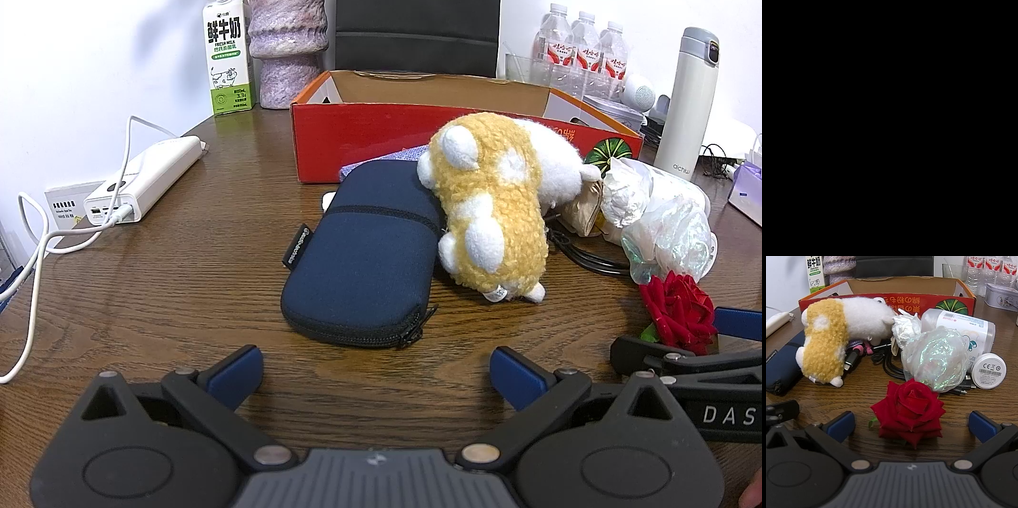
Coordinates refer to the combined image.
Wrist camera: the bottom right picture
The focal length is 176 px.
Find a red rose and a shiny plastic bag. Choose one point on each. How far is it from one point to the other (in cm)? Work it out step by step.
Red rose: at (911, 413), depth ≈ 11.5 cm
Shiny plastic bag: at (936, 357), depth ≈ 13.3 cm
Gap across the image ≈ 4.2 cm
Depth gap = 13.3 - 11.5 = 1.8 cm
Distance = √(gap across the image² + depth gap²) = √(4.2² + 1.8²) = 4.6 cm
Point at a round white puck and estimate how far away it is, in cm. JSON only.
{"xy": [990, 370], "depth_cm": 17.5}
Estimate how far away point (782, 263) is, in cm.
56.0
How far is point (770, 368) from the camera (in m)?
0.17
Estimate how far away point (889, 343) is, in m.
0.23
